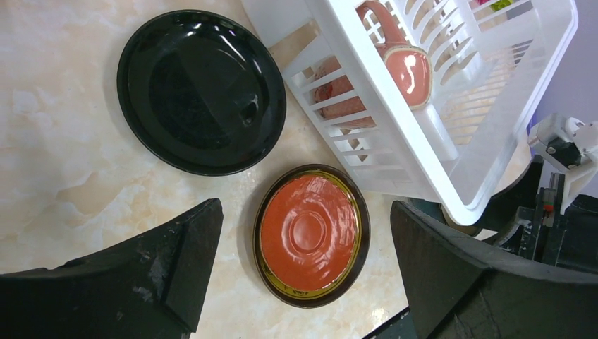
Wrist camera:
Would the fingertips go beyond being level with the black plate at (202,98) if the gripper moved 90 mm the way it points? True or false? False
If the robot picked up the red plate at (310,217) and carried it over to the black plate at (202,98), would it move up or down in the image? up
the move from the red plate at (310,217) to the pink mug at (405,59) in camera left/right, up/down, forward/back? Answer in millimetres. Use signs: + is right and down and forward. [72, -135, -87]
What horizontal direction, left or right, takes the black plate at (202,98) to the pink mug in this picture? right
